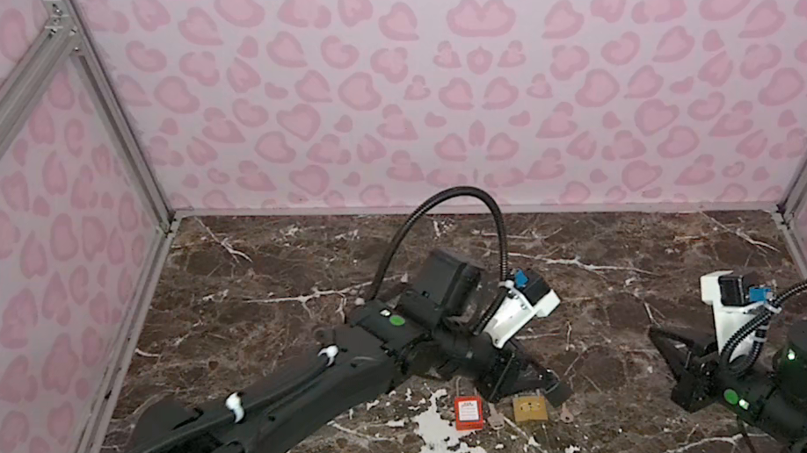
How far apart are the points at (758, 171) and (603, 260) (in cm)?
34.6
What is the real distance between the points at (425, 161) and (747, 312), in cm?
67.2
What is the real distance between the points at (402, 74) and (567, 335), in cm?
49.7
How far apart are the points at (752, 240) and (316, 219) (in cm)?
79.9
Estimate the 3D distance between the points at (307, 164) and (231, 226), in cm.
18.7
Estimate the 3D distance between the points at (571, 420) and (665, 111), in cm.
54.2
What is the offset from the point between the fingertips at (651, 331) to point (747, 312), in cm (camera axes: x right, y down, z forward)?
5.7, -3.0, -11.5
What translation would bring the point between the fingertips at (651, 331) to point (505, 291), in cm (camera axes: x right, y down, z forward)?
-17.3, -4.7, -4.3
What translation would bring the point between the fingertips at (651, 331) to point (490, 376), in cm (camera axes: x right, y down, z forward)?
-18.8, 4.6, -3.4
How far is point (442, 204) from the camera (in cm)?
65.8
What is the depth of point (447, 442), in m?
0.937
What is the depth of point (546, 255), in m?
1.160
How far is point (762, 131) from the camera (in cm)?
114.1
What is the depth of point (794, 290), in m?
0.625
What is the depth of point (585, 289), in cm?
111.7
